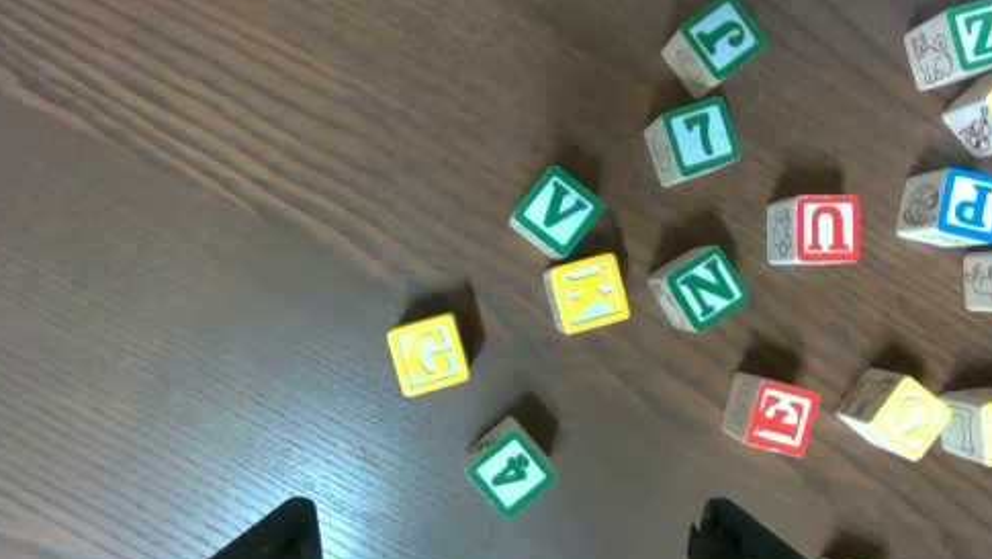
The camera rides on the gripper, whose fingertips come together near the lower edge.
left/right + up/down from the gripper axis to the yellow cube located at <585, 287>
The in-plane displacement from the gripper axis to the yellow cube located at <585, 287> amounts to 38 mm to the right and 51 mm down.

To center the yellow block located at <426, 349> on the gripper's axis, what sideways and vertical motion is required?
The gripper should go 32 mm to the left and 74 mm down.

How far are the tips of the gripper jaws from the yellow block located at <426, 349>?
Approximately 197 mm.

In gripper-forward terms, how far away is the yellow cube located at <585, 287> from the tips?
About 195 mm.

